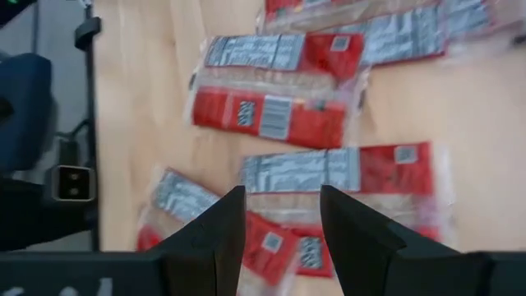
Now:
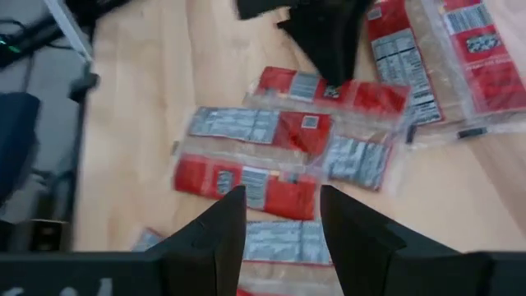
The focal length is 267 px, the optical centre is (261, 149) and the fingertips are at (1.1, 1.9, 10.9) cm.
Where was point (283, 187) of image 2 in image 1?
[308, 115]
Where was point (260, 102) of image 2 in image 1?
[276, 24]
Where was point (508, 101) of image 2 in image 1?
out of view
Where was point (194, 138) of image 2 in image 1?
[212, 69]
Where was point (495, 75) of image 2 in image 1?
out of view
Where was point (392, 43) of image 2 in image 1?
out of view
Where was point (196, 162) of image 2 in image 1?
[214, 95]
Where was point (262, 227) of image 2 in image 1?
[286, 158]
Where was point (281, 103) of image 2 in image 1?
[299, 17]
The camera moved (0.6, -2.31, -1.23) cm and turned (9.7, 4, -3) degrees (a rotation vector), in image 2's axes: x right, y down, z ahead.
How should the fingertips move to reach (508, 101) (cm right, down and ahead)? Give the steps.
In image 1: out of view, so can't triangulate
Depth by eye ≈ 21.8 cm
Right of the camera ≈ 20.5 cm
Down from the camera ≈ -4.0 cm
Offset = (right, down, depth) - fingertips = (20.5, -4.0, 21.8) - (1.1, 1.9, 10.9) = (19.4, -5.9, 10.9) cm
Between the fingers? no
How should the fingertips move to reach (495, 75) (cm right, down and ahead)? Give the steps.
In image 1: out of view, so can't triangulate
Depth by eye ≈ 22.8 cm
Right of the camera ≈ 20.3 cm
Down from the camera ≈ -6.5 cm
Offset = (right, down, depth) - fingertips = (20.3, -6.5, 22.8) - (1.1, 1.9, 10.9) = (19.2, -8.4, 11.9) cm
Between the fingers? no
